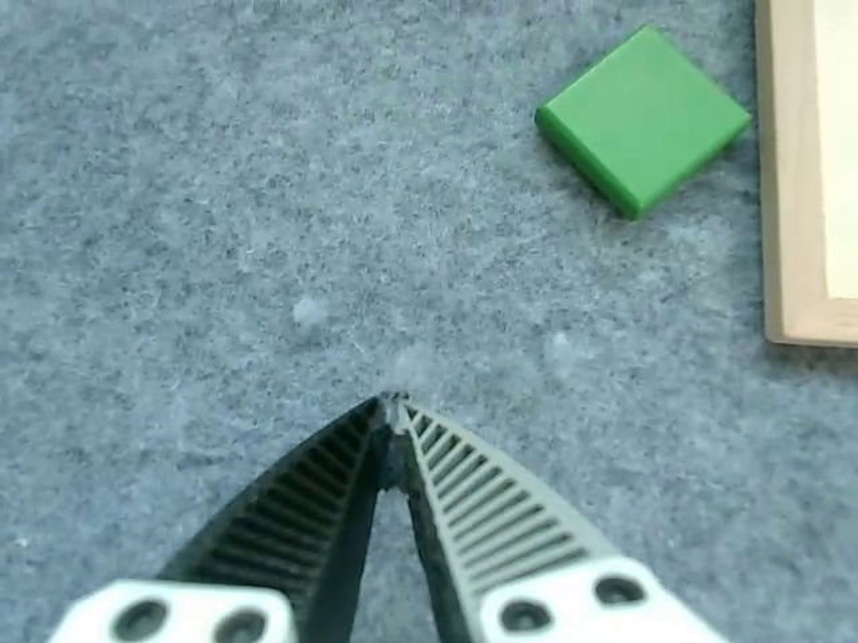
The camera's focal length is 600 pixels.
Input: How far back from the lens is the green square at column 641, row 121? Answer in mm.
Output: ~140 millimeters
Input: Verify: width of the green square at column 641, row 121 > 20 millimeters? Reply YES or NO.
Output: YES
